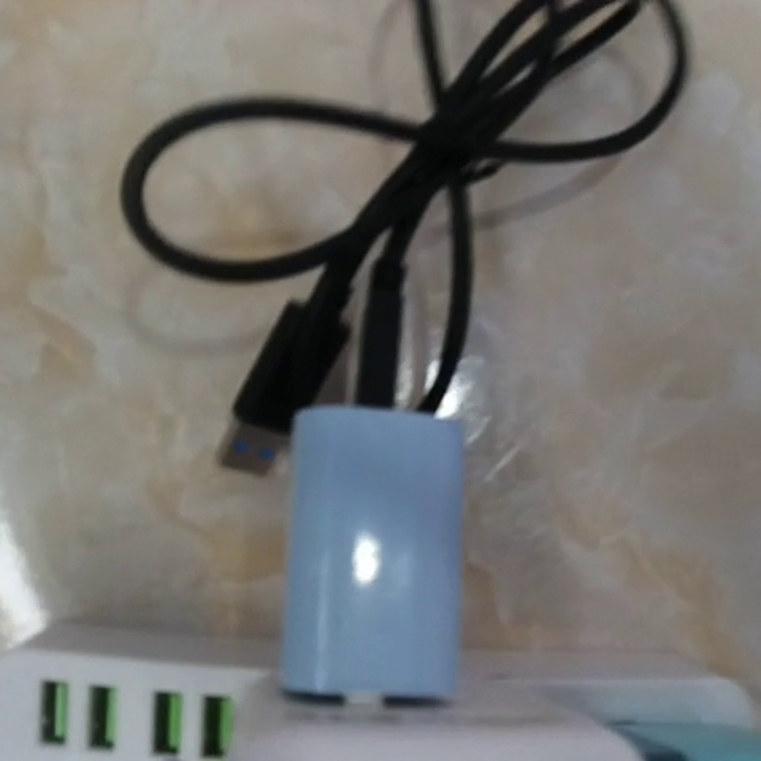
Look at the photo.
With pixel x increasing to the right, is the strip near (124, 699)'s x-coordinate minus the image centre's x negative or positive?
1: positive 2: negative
2
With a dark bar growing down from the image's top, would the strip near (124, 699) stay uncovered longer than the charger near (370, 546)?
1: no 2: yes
2
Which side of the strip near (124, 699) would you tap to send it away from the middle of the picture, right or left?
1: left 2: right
2
